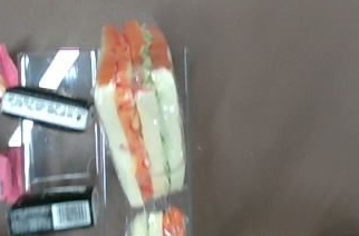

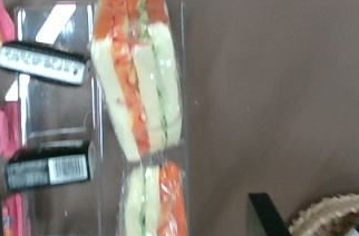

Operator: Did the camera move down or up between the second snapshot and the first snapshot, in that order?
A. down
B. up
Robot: B.
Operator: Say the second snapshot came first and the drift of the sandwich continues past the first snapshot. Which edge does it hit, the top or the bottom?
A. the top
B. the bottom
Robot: B.
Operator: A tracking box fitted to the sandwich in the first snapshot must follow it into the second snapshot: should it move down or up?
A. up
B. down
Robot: A.
